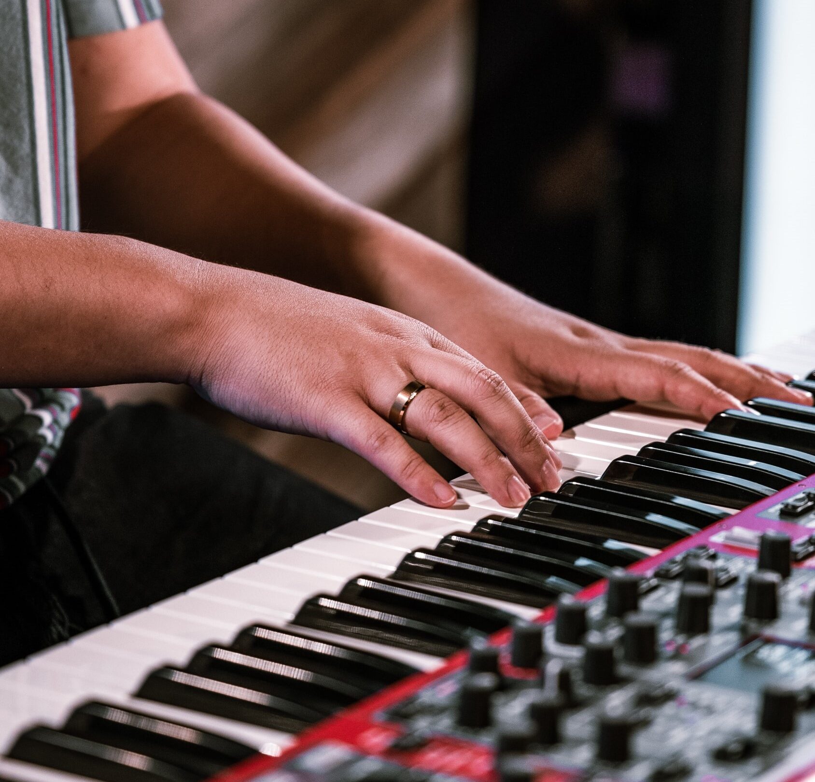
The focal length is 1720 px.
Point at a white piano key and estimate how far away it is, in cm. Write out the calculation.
Position in the image: (323, 565)
Endpoints: (263, 558), (390, 573)
Size in pixels = √((390 − 263)² + (573 − 558)²) = 128 px
True size ≈ 5.4 cm
Depth = focal length × true size / size in pixels = 1720 × 5.4 / 128 = 72.6 cm
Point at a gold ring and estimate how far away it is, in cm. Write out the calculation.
Position in the image: (404, 404)
Endpoints: (394, 425), (415, 380)
Size in pixels = √((415 − 394)² + (425 − 380)²) = 50 px
True size ≈ 2.3 cm
Depth = focal length × true size / size in pixels = 1720 × 2.3 / 50 = 79.1 cm
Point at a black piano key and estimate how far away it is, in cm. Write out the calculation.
Position in the image: (156, 739)
Endpoints: (68, 718), (253, 755)
Size in pixels = √((253 − 68)² + (755 − 718)²) = 189 px
True size ≈ 6.4 cm
Depth = focal length × true size / size in pixels = 1720 × 6.4 / 189 = 58.2 cm
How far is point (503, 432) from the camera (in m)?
0.80
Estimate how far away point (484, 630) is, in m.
0.66
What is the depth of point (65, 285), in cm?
77.4
